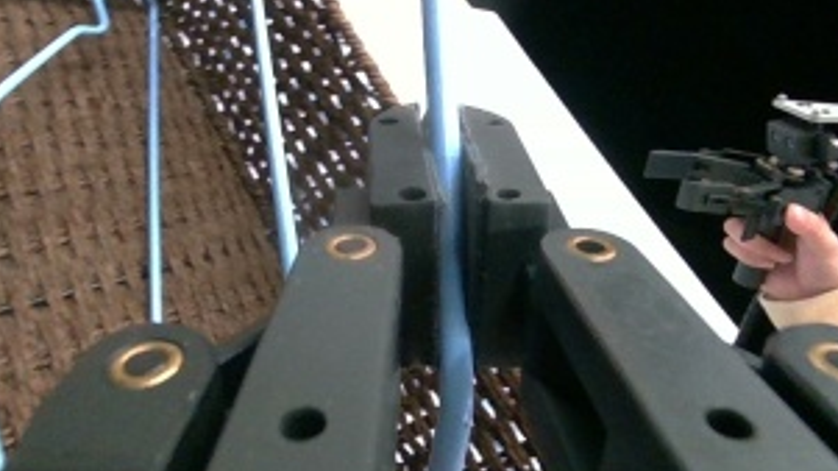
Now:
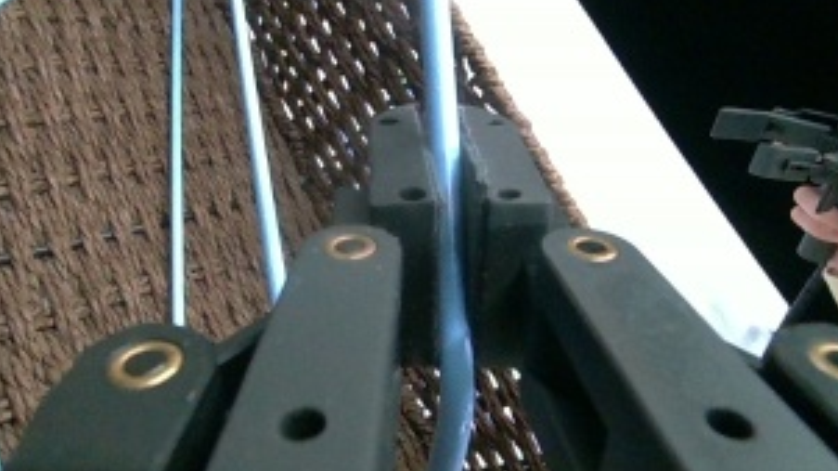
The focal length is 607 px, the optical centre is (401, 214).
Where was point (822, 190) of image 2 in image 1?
[745, 221]
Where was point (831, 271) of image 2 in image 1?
[765, 296]
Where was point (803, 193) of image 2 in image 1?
[731, 224]
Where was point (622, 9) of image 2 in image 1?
[579, 60]
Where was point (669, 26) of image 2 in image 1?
[623, 73]
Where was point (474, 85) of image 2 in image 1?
hidden
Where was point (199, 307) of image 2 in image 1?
hidden
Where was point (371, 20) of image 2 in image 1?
[319, 94]
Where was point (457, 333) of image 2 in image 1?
moved
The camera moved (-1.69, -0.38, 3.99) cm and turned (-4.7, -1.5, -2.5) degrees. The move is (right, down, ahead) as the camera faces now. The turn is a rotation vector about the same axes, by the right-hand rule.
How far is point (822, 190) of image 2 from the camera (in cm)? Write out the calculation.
Same point in image 1: (745, 221)
Lens distortion: small
With the camera's turn undone = (745, 221) rotated by (4.7, 1.5, 2.5) degrees = (767, 187)
Parallax in x = 767 - 822 = -55 px
Pixels from centre = 767 - 401 = 366 px
Depth = (focal length * move right - pixels from centre * move ahead) / parallax = (607 * (-1.69) - 366 * 3.99) / (-55) = (-1025.83 - 1460.34) / (-55) = -2486.17 / (-55) = 45.2 cm
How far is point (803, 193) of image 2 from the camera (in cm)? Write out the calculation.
Same point in image 1: (731, 224)
Lens distortion: small
With the camera's turn undone = (731, 224) rotated by (4.7, 1.5, 2.5) degrees = (753, 189)
Parallax in x = 753 - 803 = -50 px
Pixels from centre = 753 - 401 = 352 px
Depth = (focal length * move right - pixels from centre * move ahead) / parallax = (607 * (-1.69) - 352 * 3.99) / (-50) = (-1025.83 - 1404.48) / (-50) = -2430.31 / (-50) = 48.6 cm
